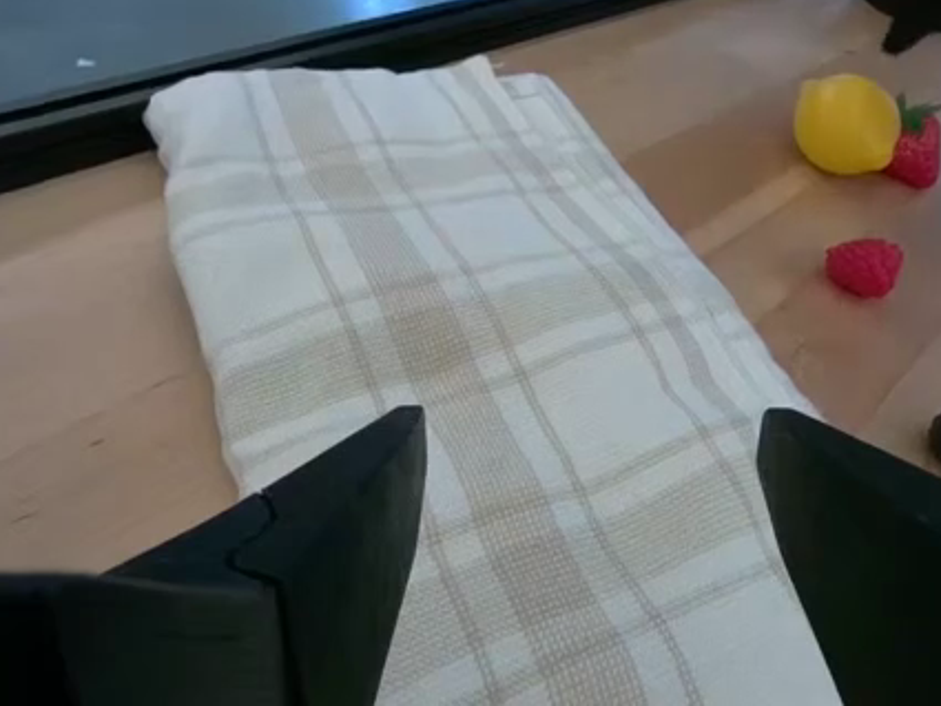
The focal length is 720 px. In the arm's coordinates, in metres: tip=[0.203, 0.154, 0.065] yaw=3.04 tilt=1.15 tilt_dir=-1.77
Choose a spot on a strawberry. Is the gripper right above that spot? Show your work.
Strawberry: at (866, 260)
Spot straight below the gripper: (487, 627)
Offset right in the picture ≈ 0.145 m
Offset up in the picture ≈ 0.152 m
Picture right, in the arm's axes = (cos(yaw), sin(yaw)) = (cos(3.04), sin(3.04)) = (-0.995, 0.101)
Picture up, in the arm's axes = (-sin(yaw), cos(yaw)) = (-0.101, -0.995)
Move = offset right * picture right + offset up * picture up = 0.145 * (-0.995, 0.101) + 0.152 * (-0.101, -0.995) = (-0.160, -0.137) m
Goal = tip + move = (0.203, 0.154) + (-0.160, -0.137) = (0.043, 0.017) m
Distance to move = sqrt((-0.160)^2 + (-0.137)^2) = 0.211 m
Lined up (within 0.02 m)? 0.211 >= 0.02, so no
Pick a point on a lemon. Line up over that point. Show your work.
Lemon: at (846, 109)
Spot straight below the gripper: (487, 627)
Offset right in the picture ≈ 0.155 m
Offset up in the picture ≈ 0.235 m
Picture right, in the arm's axes = (cos(yaw), sin(yaw)) = (cos(3.04), sin(3.04)) = (-0.995, 0.101)
Picture up, in the arm's axes = (-sin(yaw), cos(yaw)) = (-0.101, -0.995)
Move = offset right * picture right + offset up * picture up = 0.155 * (-0.995, 0.101) + 0.235 * (-0.101, -0.995) = (-0.178, -0.218) m
Goal = tip + move = (0.203, 0.154) + (-0.178, -0.218) = (0.025, -0.064) m
Distance to move = sqrt((-0.178)^2 + (-0.218)^2) = 0.281 m
Lined up before the move (within 0.02 m)? 0.281 >= 0.02, so no
